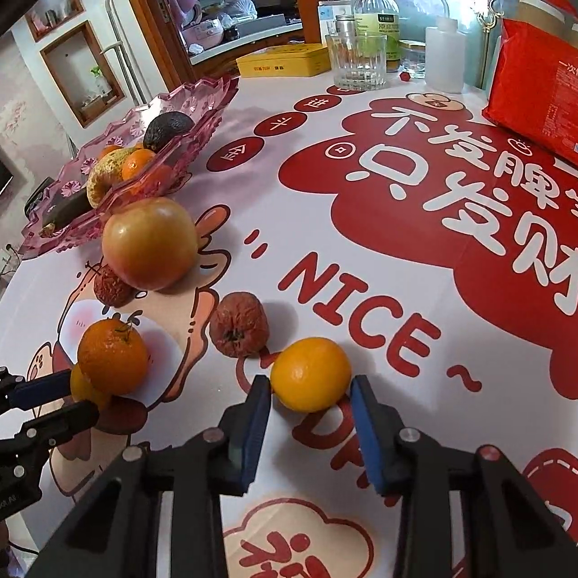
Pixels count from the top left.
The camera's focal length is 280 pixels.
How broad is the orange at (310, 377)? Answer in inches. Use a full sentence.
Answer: The width across the orange at (310, 377) works out to 1.3 inches.
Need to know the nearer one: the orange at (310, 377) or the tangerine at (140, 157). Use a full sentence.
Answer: Comparing the orange at (310, 377) and the tangerine at (140, 157), the smaller distance from the camera belongs to the orange.
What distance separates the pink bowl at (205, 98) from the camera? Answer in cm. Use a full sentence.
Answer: In camera coordinates, the pink bowl at (205, 98) has a depth of 22.8 centimetres.
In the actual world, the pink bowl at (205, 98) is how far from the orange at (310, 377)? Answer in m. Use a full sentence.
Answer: Going straight from the pink bowl at (205, 98) to the orange at (310, 377) covers 0.317 metres.
